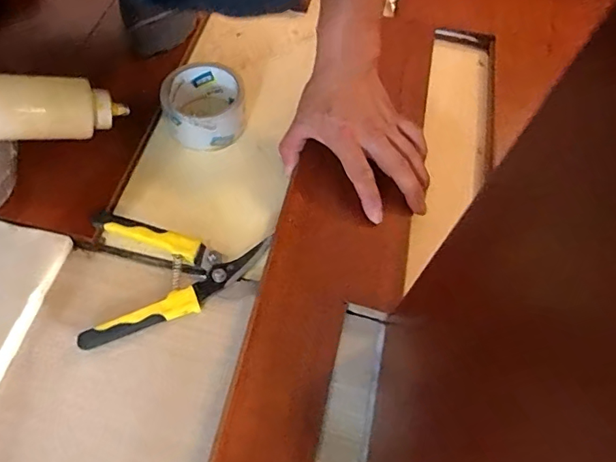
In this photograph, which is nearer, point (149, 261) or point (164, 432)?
point (164, 432)

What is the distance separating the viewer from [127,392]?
1.303 feet

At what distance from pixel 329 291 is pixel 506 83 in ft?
1.245

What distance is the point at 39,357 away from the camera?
40.3 cm

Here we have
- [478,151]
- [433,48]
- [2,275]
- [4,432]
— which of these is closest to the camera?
[4,432]

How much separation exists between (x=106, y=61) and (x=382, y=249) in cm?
42.9

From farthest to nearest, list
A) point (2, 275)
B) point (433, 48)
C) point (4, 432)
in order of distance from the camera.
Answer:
point (433, 48)
point (2, 275)
point (4, 432)

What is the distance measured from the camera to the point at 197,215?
492mm

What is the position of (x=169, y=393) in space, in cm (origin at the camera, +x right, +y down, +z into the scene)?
(-11.8, 13.7, 39.9)

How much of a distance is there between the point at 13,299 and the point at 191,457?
206mm

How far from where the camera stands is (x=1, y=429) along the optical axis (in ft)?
1.220

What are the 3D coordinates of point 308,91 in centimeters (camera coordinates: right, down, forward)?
(-0.1, -14.2, 48.1)

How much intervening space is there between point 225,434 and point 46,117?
336 mm

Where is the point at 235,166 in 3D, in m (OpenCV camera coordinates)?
(-0.084, -0.073, 0.531)

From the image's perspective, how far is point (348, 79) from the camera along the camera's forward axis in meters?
0.464

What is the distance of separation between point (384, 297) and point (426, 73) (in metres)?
0.311

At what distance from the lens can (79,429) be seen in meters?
0.381

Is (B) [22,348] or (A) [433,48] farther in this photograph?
(A) [433,48]

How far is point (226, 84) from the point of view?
0.542 meters

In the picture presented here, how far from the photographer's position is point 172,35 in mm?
595

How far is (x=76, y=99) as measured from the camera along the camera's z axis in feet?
1.480

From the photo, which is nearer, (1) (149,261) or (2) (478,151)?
(1) (149,261)

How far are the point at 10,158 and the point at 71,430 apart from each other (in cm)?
26.7
